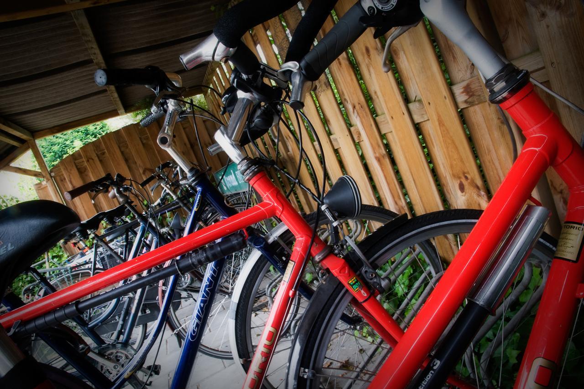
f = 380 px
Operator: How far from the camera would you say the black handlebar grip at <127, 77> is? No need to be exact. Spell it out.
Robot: six hundred ninety-five millimetres
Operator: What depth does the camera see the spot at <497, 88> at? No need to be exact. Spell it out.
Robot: five hundred eighty-four millimetres
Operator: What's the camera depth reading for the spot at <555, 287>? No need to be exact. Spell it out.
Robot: five hundred ninety-one millimetres
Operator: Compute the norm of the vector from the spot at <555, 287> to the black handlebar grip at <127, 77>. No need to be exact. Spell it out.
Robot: eight hundred three millimetres
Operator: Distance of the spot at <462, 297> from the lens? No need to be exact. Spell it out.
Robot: five hundred eighty-six millimetres
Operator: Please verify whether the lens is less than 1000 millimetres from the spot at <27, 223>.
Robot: yes
